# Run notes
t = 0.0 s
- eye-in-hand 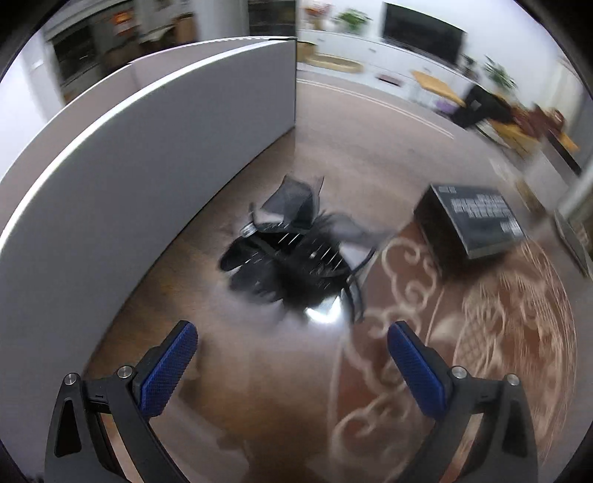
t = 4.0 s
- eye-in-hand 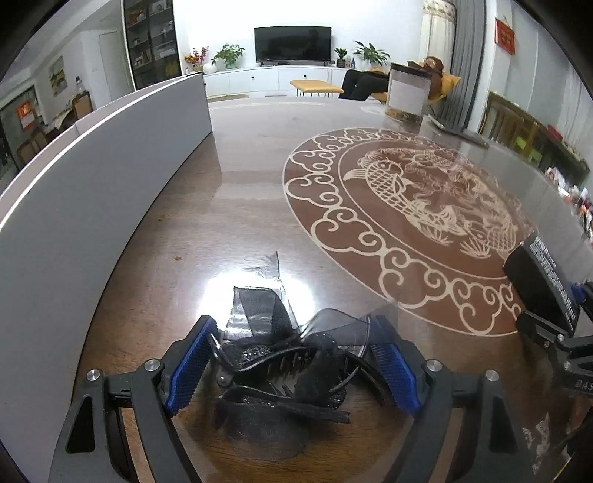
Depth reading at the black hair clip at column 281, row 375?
100 mm

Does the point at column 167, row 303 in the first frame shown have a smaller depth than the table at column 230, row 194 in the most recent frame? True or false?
true

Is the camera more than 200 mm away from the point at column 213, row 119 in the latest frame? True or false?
true

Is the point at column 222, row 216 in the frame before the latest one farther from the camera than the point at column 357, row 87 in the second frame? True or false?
false

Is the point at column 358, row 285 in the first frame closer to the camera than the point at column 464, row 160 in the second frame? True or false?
true

